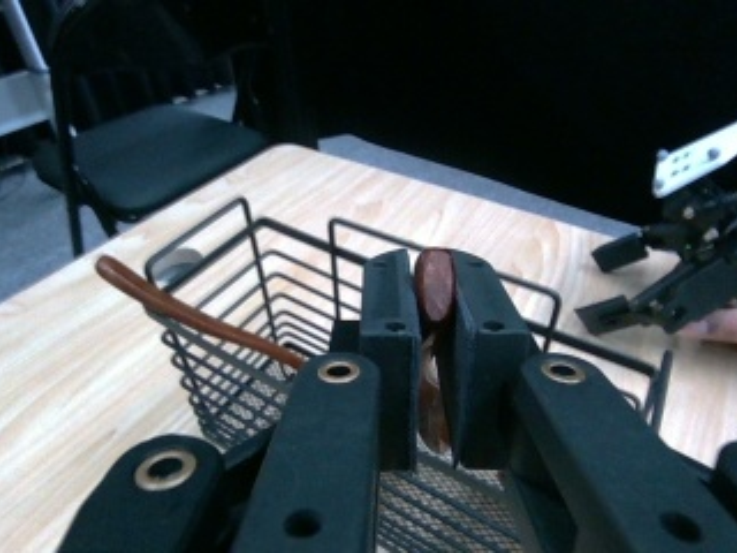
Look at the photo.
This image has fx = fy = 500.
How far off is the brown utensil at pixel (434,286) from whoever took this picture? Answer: 9.5 centimetres
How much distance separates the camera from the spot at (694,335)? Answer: 33.5 centimetres
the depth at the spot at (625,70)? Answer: 99.6 centimetres
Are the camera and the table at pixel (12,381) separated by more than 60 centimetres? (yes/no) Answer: no
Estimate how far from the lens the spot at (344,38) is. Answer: 141.6 centimetres
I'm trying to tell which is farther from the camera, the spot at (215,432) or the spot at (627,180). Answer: the spot at (627,180)
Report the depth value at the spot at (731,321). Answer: 32.4 centimetres
